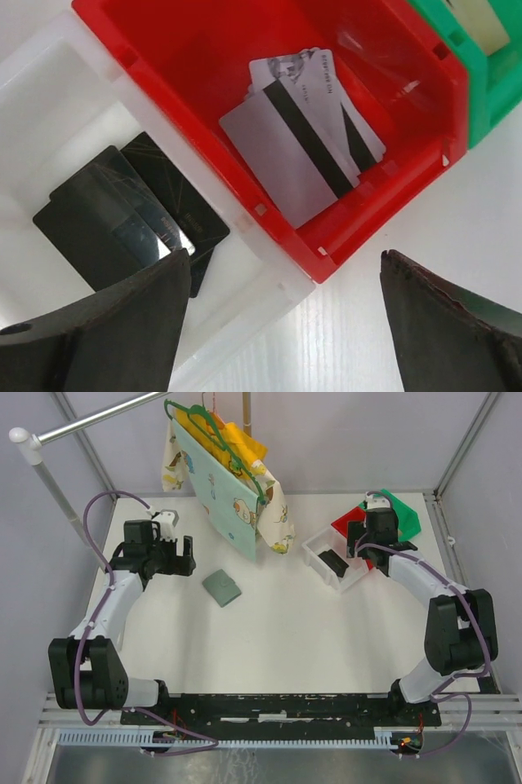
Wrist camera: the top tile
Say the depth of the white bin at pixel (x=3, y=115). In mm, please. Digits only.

179

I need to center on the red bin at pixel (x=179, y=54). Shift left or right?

left

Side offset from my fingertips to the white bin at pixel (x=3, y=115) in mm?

132 to the left

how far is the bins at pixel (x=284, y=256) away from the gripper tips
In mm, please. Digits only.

37

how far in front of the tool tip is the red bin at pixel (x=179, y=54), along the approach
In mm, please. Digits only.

148

